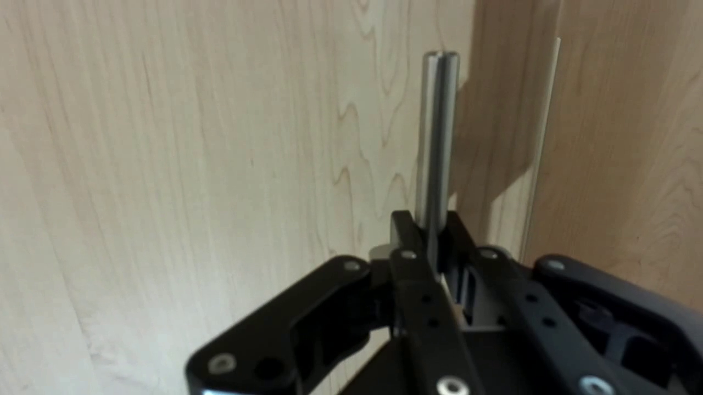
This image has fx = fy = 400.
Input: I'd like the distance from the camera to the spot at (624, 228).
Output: 358 mm
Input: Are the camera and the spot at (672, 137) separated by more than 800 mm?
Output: No
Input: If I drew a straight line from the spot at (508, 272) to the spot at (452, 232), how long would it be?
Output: 35 mm
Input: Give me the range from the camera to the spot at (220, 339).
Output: 90 mm
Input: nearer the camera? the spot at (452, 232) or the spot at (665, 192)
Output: The spot at (452, 232)
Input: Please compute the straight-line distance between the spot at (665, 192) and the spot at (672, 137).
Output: 48 mm
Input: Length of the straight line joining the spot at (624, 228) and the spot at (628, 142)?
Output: 81 mm
